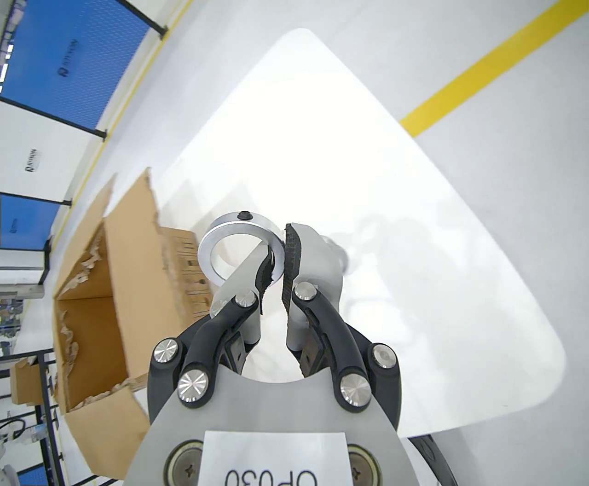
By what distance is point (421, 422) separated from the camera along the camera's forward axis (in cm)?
21.3

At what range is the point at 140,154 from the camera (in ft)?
6.581

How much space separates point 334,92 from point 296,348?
0.350 metres

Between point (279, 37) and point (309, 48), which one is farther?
point (279, 37)

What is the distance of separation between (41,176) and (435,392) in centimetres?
425.3

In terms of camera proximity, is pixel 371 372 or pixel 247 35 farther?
pixel 247 35

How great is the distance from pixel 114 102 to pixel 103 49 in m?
0.556

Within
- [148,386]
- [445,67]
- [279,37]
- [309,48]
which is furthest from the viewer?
[279,37]

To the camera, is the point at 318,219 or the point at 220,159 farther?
the point at 220,159

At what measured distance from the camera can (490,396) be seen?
185 millimetres

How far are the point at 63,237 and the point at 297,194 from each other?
433.6cm

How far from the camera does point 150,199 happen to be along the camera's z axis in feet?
0.812

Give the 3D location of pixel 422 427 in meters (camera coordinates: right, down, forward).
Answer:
(0.151, 0.205, 0.212)

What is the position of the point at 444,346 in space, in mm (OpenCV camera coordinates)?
(169, 115, 213)

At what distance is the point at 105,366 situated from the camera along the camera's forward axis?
44.4 centimetres

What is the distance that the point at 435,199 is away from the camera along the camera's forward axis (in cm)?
23.3

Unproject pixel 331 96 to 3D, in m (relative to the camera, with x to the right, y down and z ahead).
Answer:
(0.073, -0.206, 0.317)

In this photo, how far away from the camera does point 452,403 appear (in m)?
0.201

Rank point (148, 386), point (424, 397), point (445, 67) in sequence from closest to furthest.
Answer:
1. point (148, 386)
2. point (424, 397)
3. point (445, 67)

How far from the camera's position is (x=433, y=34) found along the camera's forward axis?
0.816 metres

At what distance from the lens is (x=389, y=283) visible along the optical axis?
0.816 ft

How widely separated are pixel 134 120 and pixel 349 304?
2749 millimetres

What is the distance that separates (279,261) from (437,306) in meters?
0.200
